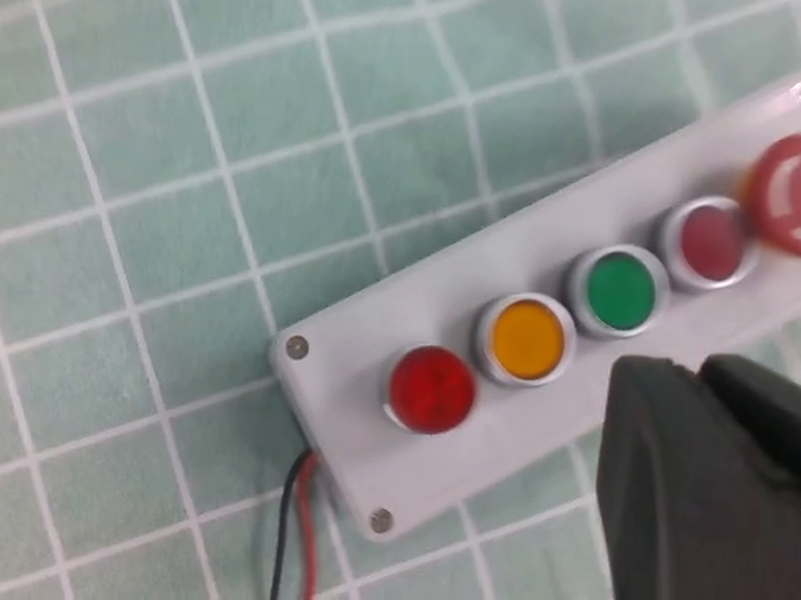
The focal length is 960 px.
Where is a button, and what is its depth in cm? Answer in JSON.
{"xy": [793, 182], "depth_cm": 29.6}
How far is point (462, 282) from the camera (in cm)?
30.1
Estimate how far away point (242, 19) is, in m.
0.366
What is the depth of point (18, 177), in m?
0.354
